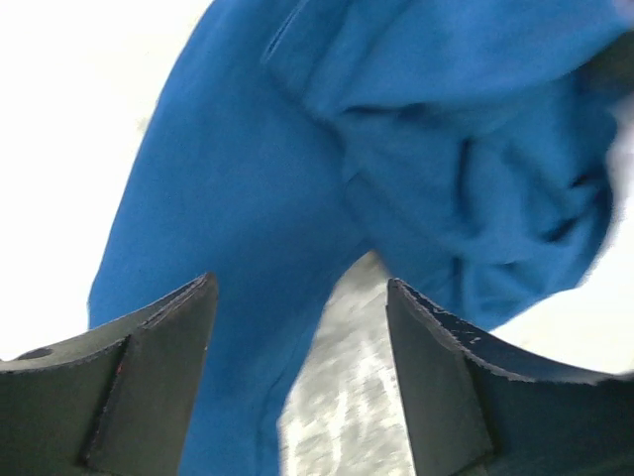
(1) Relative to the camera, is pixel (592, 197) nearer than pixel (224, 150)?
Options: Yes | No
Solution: No
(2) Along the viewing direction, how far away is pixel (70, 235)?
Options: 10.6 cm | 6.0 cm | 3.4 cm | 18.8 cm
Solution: 18.8 cm
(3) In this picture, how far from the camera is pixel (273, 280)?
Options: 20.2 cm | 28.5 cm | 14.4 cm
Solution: 20.2 cm
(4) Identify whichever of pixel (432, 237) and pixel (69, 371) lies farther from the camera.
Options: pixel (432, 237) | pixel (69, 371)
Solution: pixel (432, 237)
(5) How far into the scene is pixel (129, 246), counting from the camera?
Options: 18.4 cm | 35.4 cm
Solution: 18.4 cm
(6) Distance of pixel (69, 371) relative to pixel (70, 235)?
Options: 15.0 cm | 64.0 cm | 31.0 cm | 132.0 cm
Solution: 15.0 cm
